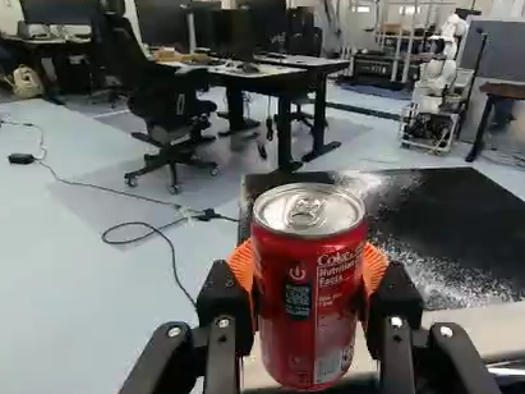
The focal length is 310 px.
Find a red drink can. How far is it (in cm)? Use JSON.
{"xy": [305, 237], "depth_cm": 12.5}
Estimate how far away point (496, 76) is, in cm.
300.0
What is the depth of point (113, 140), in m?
2.942
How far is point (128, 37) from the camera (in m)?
1.618
